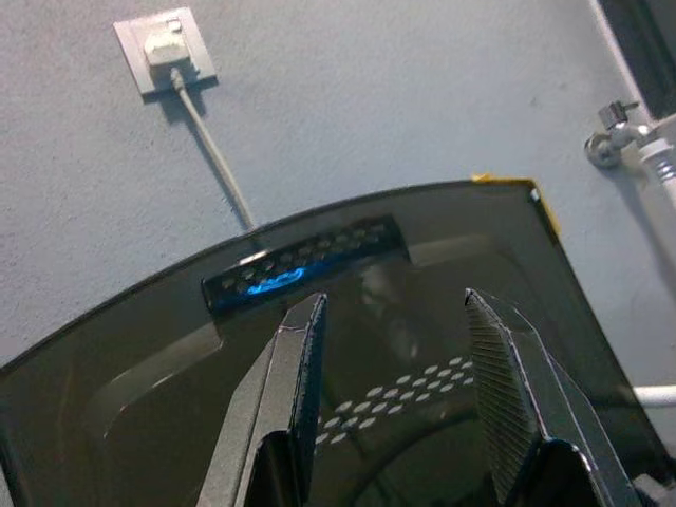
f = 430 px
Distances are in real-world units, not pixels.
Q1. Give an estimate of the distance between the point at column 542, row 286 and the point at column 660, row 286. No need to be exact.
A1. Somewhere around 43cm.

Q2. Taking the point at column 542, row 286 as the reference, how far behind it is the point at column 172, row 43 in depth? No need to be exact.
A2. The gap is 15cm.

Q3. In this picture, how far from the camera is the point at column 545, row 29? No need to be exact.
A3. Roughly 69cm from the viewpoint.

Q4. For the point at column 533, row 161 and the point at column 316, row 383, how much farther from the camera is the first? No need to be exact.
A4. Just about 55cm.

